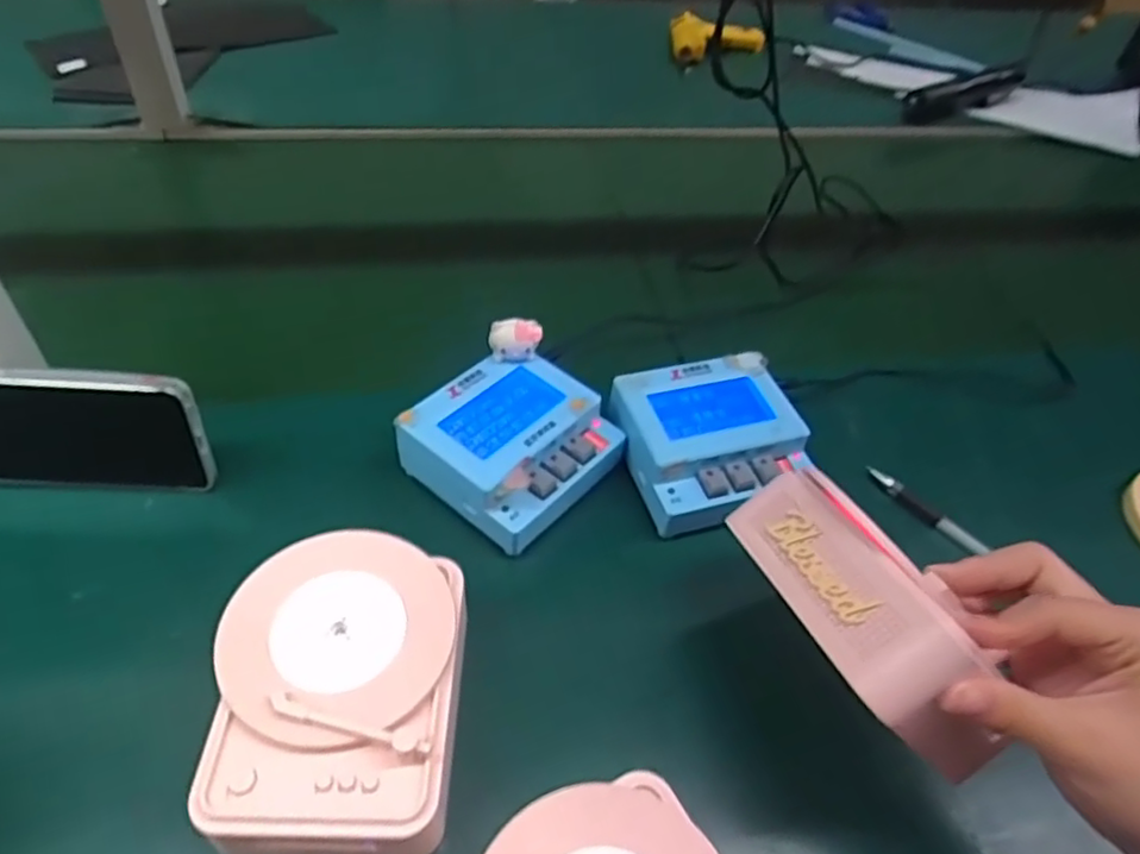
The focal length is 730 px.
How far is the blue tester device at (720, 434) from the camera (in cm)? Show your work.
Endpoints: (629, 472), (801, 417)
Physical size ≈ 11.2 cm
Apparent size = sqrt((801 - 629)^2 + (472 - 417)^2) = 181 px
Distance = focal length * physical size / apparent size = 730 * 11.2 / 181 = 45.2 cm
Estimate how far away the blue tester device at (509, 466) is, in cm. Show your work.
Endpoints: (445, 504), (580, 381)
Physical size ≈ 10.9 cm
Apparent size = sqrt((580 - 445)^2 + (504 - 381)^2) = 183 px
Distance = focal length * physical size / apparent size = 730 * 10.9 / 183 = 43.5 cm
